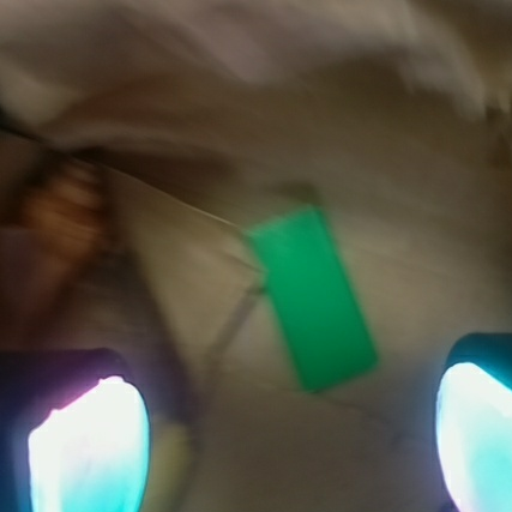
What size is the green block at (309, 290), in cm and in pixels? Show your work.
Actual span ~ 6.4 cm
Opposite edges: (283, 217), (343, 380)
Apparent span = sqrt((343 - 283)**2 + (380 - 217)**2) = 174 px
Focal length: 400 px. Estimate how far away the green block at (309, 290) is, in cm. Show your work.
Distance from the camera = focal length * actual span / apparent span = 400 * 6.4 / 174 = 14.7 cm
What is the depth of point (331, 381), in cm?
14.5
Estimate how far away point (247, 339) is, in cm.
14.9
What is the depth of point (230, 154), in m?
0.149
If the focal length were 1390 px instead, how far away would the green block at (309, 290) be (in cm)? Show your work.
Distance from the camera = focal length * actual span / apparent span = 1390 * 6.4 / 174 = 51.1 cm
